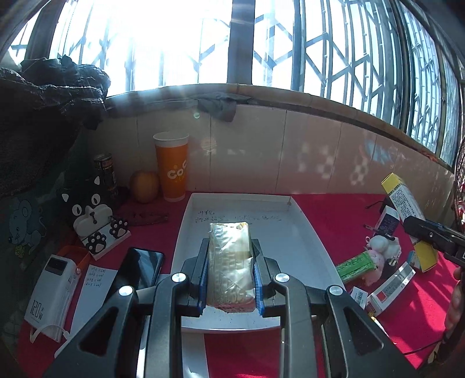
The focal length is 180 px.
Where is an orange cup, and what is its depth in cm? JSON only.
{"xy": [170, 143], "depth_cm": 36.0}
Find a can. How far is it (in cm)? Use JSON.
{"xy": [104, 160], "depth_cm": 35.2}
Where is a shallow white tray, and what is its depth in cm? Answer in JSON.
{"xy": [288, 239], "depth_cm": 35.8}
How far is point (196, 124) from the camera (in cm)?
42.0
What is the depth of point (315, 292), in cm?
6.9
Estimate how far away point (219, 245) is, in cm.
10.1
